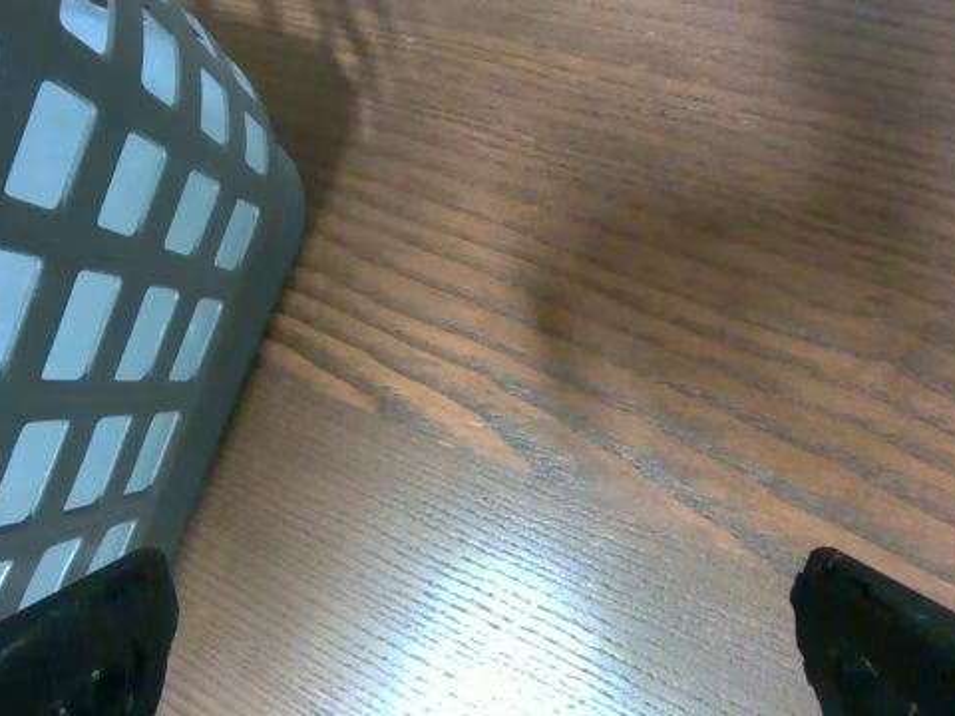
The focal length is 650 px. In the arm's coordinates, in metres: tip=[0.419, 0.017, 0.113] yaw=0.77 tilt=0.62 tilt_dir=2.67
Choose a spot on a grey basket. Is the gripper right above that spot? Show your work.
Grey basket: at (72, 205)
Going straight down, the gripper lands at: (555, 507)
Offset right in the image ≈ -0.081 m
Offset up in the image ≈ 0.066 m
Image right, in the arm's axes = (cos(yaw), sin(yaw)) = (cos(0.77), sin(0.77)) = (0.718, 0.696)
Image up, in the arm's axes = (-sin(yaw), cos(yaw)) = (-0.696, 0.718)
Move = offset right · image right + offset up · image up = -0.081 · (0.718, 0.696) + 0.066 · (-0.696, 0.718) = (-0.104, -0.009) m
Target = tip + move = (0.419, 0.017) + (-0.104, -0.009) = (0.315, 0.008) m
Length of the move = √((-0.104)² + (-0.009)²) = 0.104 m
Lined up (within 0.02 m)? 0.104 ≥ 0.02, so no
